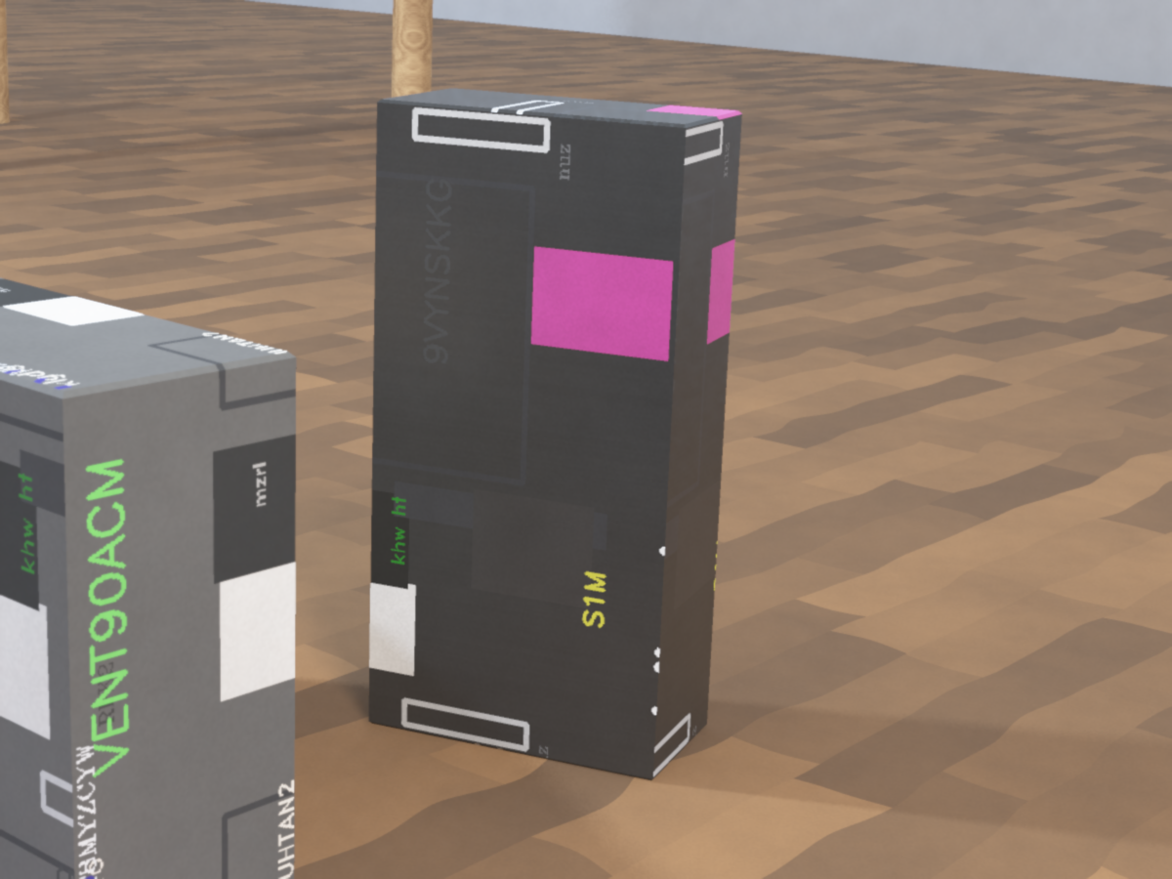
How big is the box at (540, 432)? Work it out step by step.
Real span: about 17.6 cm
Edge pixels: (522, 753), (560, 96)
Span in pixels = sqrt((560 - 522)^2 + (753 - 96)^2) = 658 px
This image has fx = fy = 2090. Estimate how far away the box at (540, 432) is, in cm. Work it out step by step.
Depth = focal length * real span / span in pixels = 2090 * 17.6 / 658 = 55.9 cm
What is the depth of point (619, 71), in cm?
275.2
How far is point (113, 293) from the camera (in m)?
1.17
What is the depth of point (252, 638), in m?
0.30
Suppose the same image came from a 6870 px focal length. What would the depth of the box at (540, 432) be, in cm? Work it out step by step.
Depth = focal length * real span / span in pixels = 6870 * 17.6 / 658 = 183.8 cm
